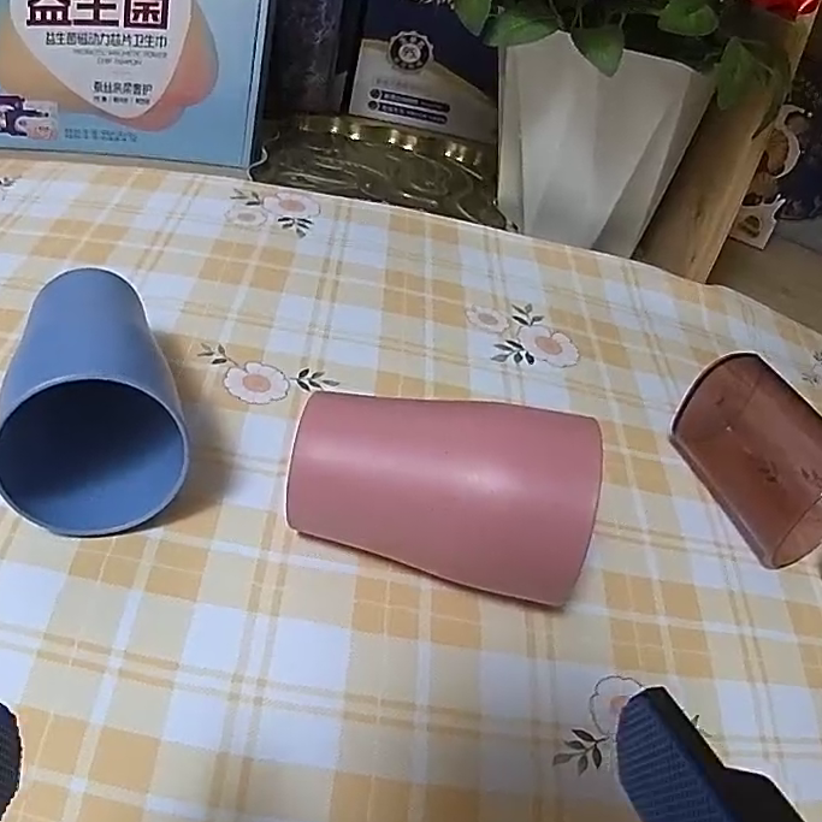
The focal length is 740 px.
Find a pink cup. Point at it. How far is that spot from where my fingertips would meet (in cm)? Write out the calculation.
Where the fingertips would meet: at (313, 677), depth ≈ 13.1 cm
Pink cup: at (483, 496), depth ≈ 24.0 cm
Ahead = object depth − fingertip depth = 24.0 − 13.1 = 10.9 cm
Right of the fingertips ≈ 5.6 cm
Down from the fingertips ≈ -3.1 cm
Distance = √(ahead² + right² + down²) = √(10.9² + 5.6² + (-3.1)²) = 12.6 cm
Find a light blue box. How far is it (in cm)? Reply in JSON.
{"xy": [108, 18], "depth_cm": 48.2}
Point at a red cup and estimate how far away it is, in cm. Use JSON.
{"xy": [784, 474], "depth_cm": 29.0}
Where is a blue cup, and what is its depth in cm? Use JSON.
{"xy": [88, 437], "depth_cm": 29.3}
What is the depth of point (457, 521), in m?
0.245
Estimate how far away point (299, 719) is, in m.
0.235
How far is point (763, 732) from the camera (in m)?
0.250
